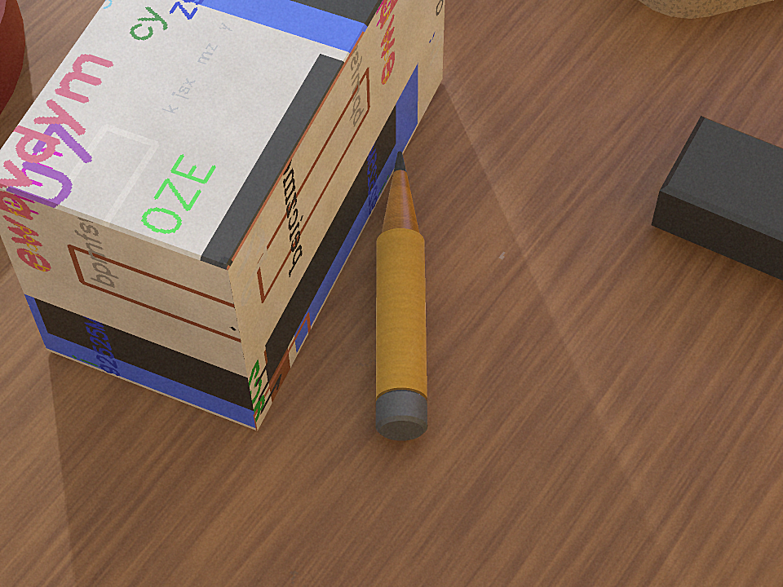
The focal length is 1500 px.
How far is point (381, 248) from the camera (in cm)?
40.3
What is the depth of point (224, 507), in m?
0.374
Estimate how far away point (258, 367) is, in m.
0.366
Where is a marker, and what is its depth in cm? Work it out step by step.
Pixel: (400, 317)
Edge pixels: (376, 295), (425, 295)
Size in the image = 425 - 376 = 49 px
True size: about 1.3 cm
Depth = focal length * true size / size in the image = 1500 * 1.3 / 49 = 39.8 cm
